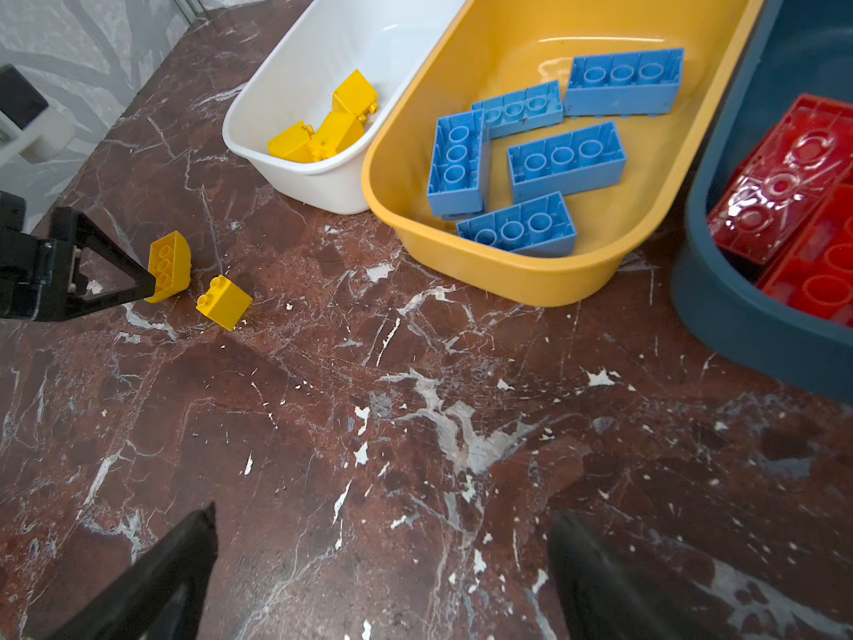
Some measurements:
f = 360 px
Query: Is the chunky yellow lego @ (168,252)'s pixel x-coordinate greater than half the image width?
Result: no
Query: To bring the chunky yellow lego @ (168,252) to the middle of the view, should the image content be dragged left or right?
Result: right
